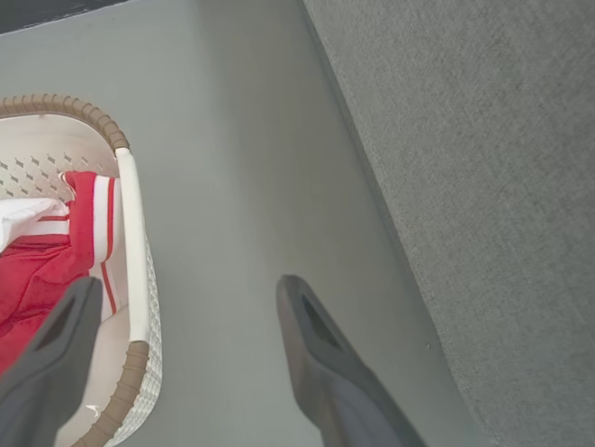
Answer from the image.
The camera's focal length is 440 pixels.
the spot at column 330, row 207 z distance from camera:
41 cm
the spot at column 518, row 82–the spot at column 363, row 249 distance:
24 cm
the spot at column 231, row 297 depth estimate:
37 cm
